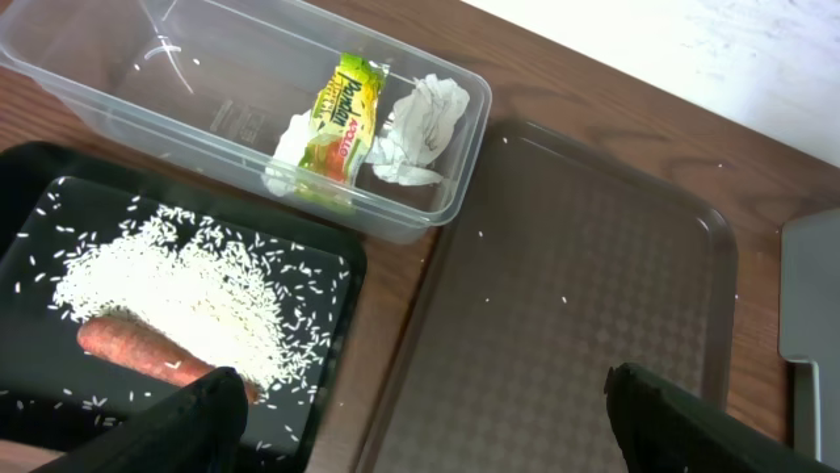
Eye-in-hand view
How far ahead of the fingertips, in the direction they point, is the black tray @ column 45, row 363? Reply in plain English. -> 6.3 in ahead.
You're trying to reach the black tray @ column 45, row 363. Move left or right? Reply in plain English. -> My answer: left.
How much approach distance remains between the fingertips and the dark brown serving tray @ column 579, row 284? Reply in plain English. -> It's 10.8 in.
Sideways distance, fingertips to the dark brown serving tray @ column 579, row 284? Reply in plain English. -> Should be 5.9 in right.
